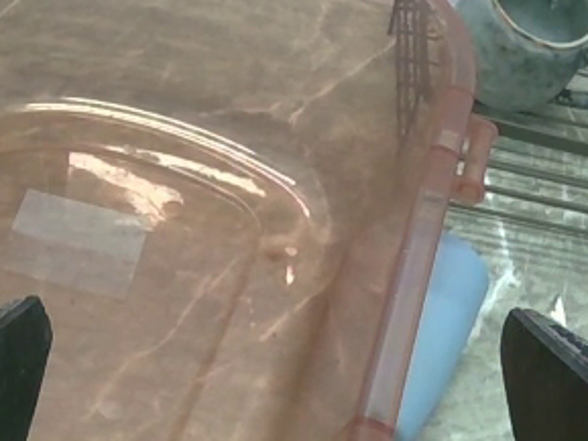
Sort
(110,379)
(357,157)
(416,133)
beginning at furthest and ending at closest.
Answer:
(357,157), (110,379), (416,133)

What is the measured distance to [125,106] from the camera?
52.9 cm

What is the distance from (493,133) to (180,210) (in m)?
0.202

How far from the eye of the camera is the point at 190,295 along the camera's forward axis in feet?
1.481

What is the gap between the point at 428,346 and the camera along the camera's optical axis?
39.3cm

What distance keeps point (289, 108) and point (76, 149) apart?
150mm

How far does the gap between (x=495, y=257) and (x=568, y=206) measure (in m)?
0.083

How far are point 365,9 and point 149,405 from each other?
245 mm

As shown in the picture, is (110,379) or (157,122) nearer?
(110,379)

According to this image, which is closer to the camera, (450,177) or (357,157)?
(450,177)

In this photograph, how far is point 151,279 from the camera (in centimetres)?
45.2

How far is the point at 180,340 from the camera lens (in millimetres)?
433

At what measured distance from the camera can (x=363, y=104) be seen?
50.6cm

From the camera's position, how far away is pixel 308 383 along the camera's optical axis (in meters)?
0.409

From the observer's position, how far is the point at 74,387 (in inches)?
15.87

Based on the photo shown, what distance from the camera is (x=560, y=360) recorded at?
0.115 m

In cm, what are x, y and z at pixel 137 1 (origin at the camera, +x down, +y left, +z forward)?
(-13.6, 9.7, 49.6)

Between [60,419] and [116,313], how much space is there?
0.217 feet

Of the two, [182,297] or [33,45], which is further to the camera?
[33,45]

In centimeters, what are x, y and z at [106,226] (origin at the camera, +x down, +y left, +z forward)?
(0.4, 10.9, 46.7)

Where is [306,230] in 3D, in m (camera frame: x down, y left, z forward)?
(0.006, -0.008, 0.501)

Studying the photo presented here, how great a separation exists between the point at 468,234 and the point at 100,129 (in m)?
0.251

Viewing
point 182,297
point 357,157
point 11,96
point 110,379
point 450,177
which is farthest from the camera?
point 357,157
